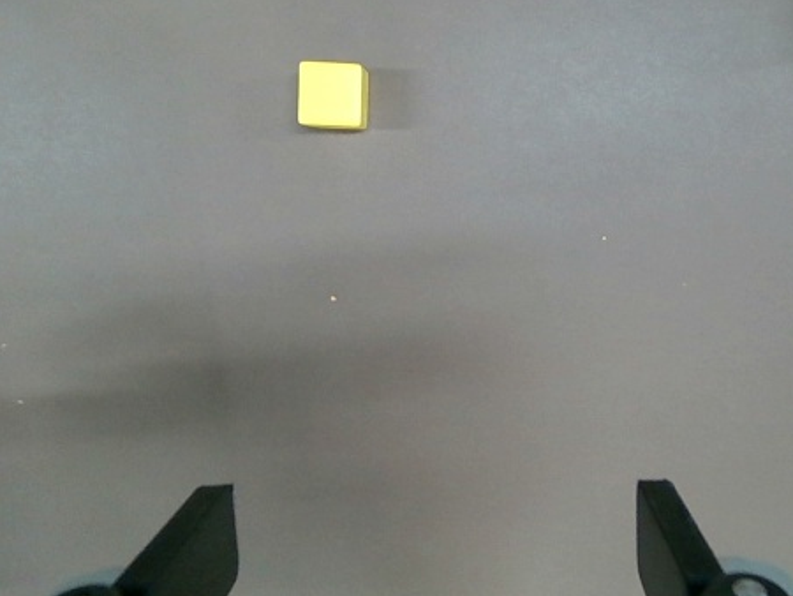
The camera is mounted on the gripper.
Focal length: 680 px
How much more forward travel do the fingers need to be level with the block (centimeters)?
roughly 39.6 cm
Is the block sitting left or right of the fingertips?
left
